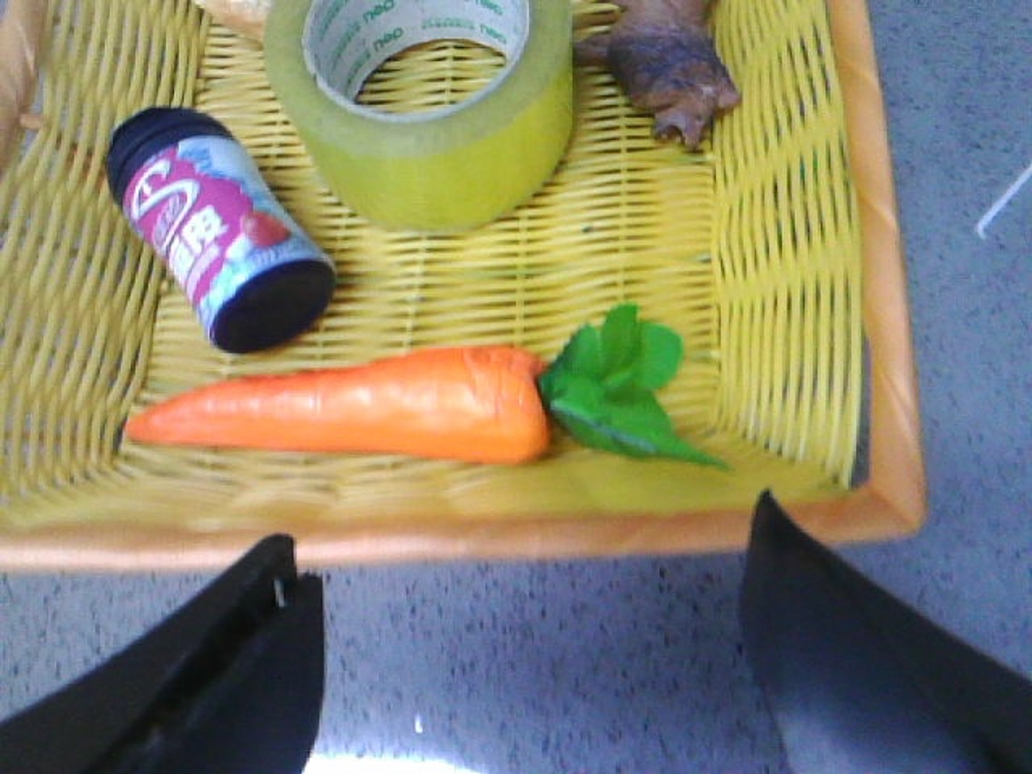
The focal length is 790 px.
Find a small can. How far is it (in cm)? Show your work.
Location: (218, 224)
Endpoints: (142, 111), (295, 337)
Apparent size = sqrt((295 - 142)^2 + (337 - 111)^2) = 273 px
Physical size ≈ 9.2 cm
Distance = focal length * physical size / apparent size = 790 * 9.2 / 273 = 26.6 cm
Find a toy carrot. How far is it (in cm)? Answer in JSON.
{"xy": [347, 405], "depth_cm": 25.3}
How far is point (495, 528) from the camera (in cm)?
21.4
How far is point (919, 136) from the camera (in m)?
0.33
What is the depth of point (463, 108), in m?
0.27
